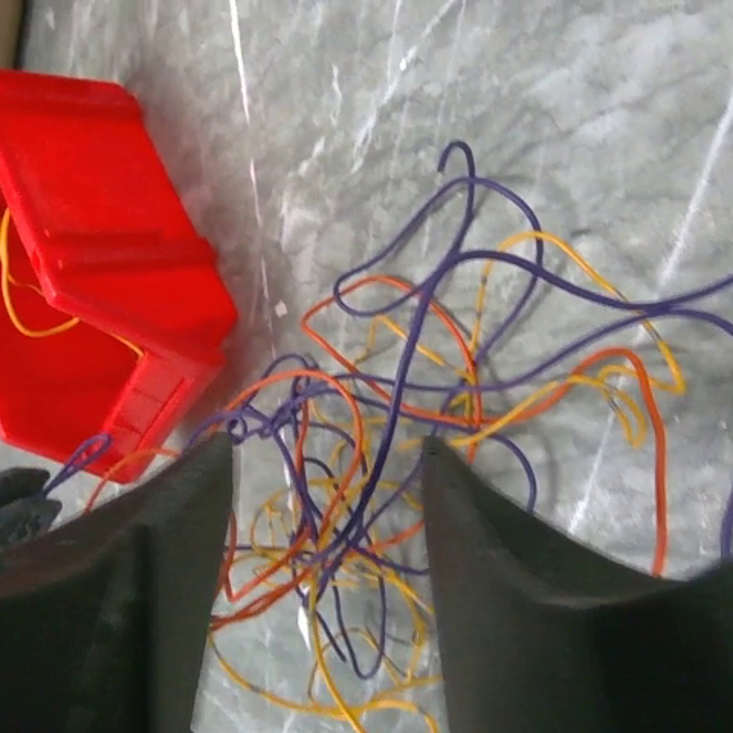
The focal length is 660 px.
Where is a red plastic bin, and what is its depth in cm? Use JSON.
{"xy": [116, 258], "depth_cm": 25.7}
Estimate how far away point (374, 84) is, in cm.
21.5
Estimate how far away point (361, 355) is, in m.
0.240
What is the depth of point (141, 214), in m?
0.286
